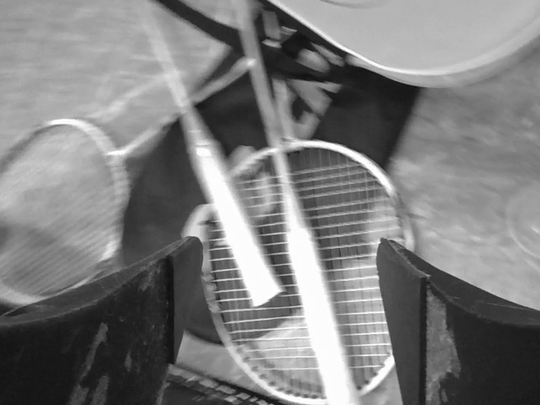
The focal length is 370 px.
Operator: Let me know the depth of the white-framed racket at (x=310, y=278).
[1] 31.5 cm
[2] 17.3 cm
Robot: 1
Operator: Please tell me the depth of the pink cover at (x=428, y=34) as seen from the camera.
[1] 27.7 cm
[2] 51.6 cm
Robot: 1
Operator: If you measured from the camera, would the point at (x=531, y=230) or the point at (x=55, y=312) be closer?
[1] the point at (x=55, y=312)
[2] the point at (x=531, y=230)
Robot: 1
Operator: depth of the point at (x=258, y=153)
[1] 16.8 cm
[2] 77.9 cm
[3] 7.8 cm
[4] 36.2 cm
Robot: 4
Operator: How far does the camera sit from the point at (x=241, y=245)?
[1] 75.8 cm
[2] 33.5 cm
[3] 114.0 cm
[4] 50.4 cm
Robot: 2
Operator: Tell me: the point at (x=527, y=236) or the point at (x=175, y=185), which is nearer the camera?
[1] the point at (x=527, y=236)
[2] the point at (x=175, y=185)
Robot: 1
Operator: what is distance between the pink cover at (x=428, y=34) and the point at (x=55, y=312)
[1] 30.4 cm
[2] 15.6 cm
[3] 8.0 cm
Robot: 1
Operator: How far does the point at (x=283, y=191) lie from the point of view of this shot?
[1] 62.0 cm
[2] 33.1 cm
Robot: 2
